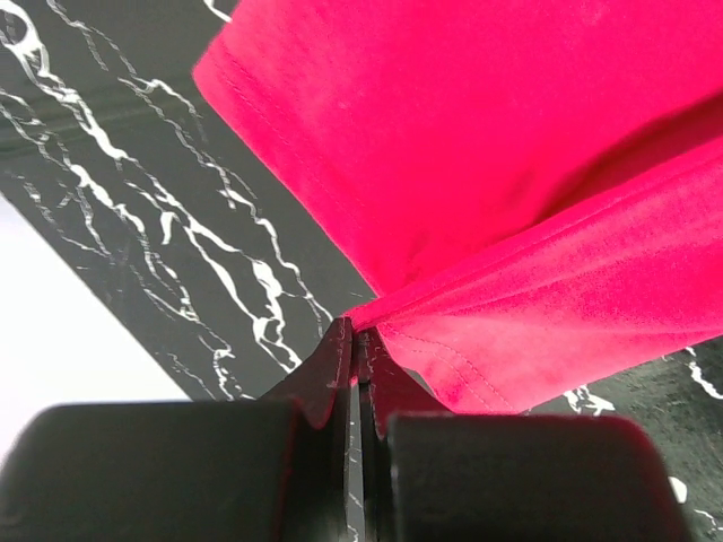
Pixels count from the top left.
- Determine whether point 365,225 or point 429,81 is closer to the camera.
- Point 429,81
- From where this photo was taken, how far away is point 641,388? No need to be exact.
- Around 17 centimetres
- What depth does the camera see point 362,64 at? No need to be exact.
- Around 14 centimetres
